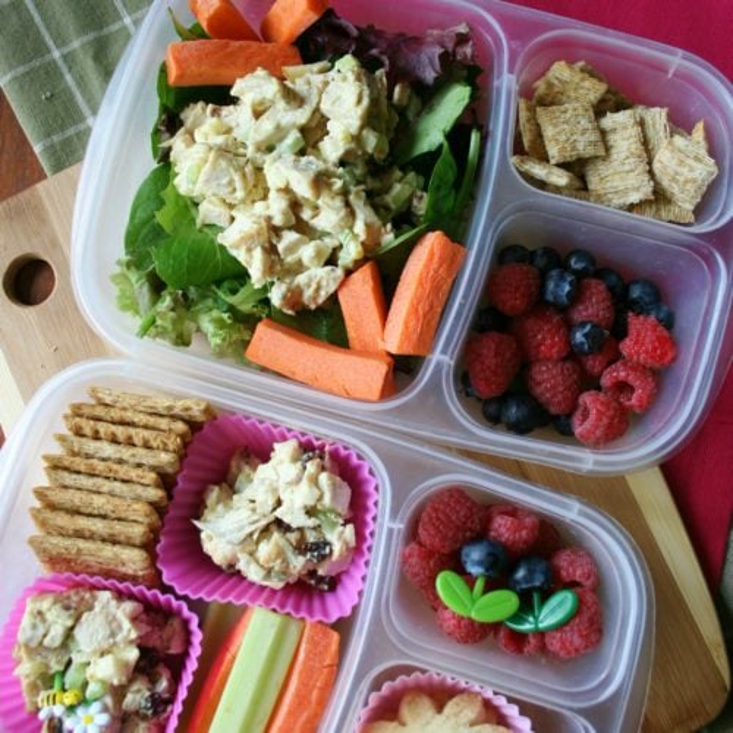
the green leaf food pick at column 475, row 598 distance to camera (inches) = 17
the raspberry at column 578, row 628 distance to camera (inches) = 17
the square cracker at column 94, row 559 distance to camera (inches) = 17
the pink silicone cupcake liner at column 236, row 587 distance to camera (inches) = 17
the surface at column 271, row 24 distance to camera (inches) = 18
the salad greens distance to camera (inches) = 17
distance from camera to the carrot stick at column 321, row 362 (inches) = 17
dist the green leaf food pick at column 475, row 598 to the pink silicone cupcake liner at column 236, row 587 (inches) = 3
